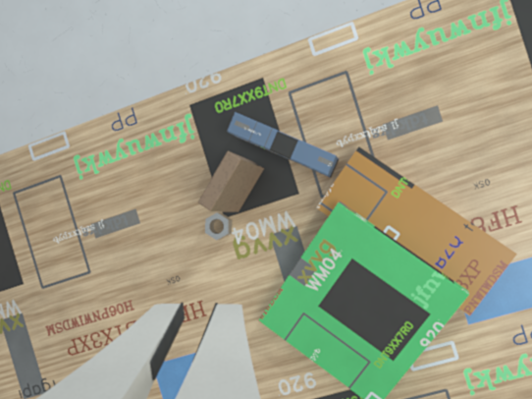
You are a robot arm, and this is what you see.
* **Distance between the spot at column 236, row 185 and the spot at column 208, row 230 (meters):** 0.06
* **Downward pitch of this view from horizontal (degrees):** 76
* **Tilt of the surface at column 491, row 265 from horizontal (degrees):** 0
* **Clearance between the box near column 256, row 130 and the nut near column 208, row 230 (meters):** 0.06
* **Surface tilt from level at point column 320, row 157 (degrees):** 0
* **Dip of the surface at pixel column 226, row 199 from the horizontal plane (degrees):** 90
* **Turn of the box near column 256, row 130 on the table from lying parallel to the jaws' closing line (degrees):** 24
